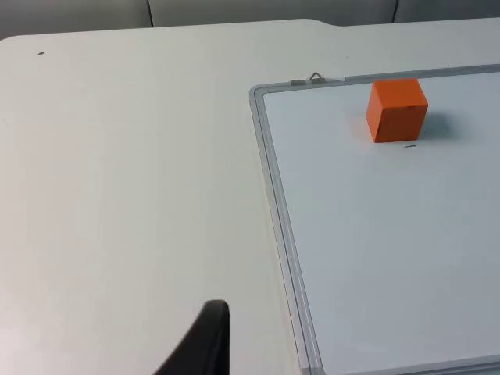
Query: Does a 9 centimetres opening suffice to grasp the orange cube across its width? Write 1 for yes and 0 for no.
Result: 1
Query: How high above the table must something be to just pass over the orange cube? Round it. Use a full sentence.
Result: The top of the orange cube is 6 centimetres above the table.
